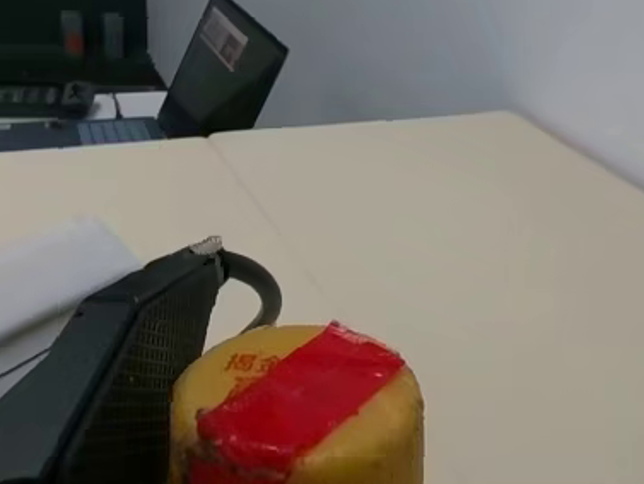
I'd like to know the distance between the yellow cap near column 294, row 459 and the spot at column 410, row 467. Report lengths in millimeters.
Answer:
About 15 mm
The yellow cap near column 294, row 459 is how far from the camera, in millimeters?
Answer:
About 64 mm
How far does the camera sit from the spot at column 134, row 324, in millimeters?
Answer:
About 76 mm
